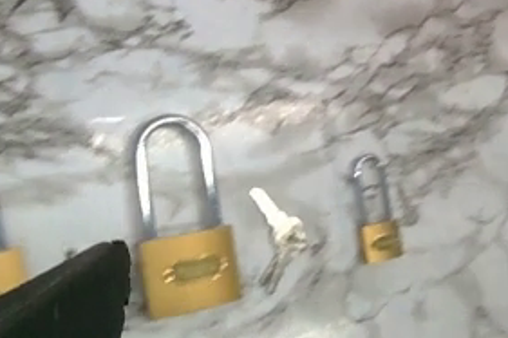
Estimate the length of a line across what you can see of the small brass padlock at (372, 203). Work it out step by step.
Physical size ≈ 7.4 cm
Edge pixels: (363, 156), (384, 261)
Size in pixels = √((384 - 363)² + (261 - 156)²) = 107 px
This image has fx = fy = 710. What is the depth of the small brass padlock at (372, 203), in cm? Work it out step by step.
Depth = focal length · physical size / size in pixels = 710 · 7.4 / 107 = 49.1 cm
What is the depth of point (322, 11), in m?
0.487
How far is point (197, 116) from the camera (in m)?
0.431
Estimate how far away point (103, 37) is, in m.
0.404
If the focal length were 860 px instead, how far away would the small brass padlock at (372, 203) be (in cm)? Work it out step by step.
Depth = focal length · physical size / size in pixels = 860 · 7.4 / 107 = 59.5 cm
